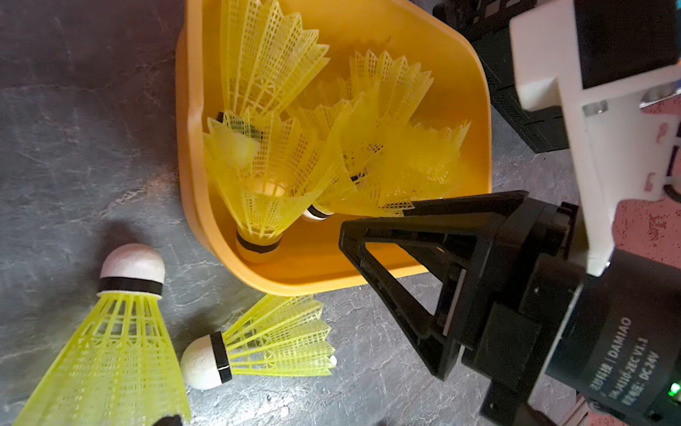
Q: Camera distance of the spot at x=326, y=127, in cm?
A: 20 cm
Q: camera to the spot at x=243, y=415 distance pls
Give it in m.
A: 0.22 m
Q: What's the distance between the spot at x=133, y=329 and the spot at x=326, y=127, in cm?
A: 13 cm
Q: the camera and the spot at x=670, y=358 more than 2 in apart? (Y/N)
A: Y
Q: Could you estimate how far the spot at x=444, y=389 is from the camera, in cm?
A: 36 cm
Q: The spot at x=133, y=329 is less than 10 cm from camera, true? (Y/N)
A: N
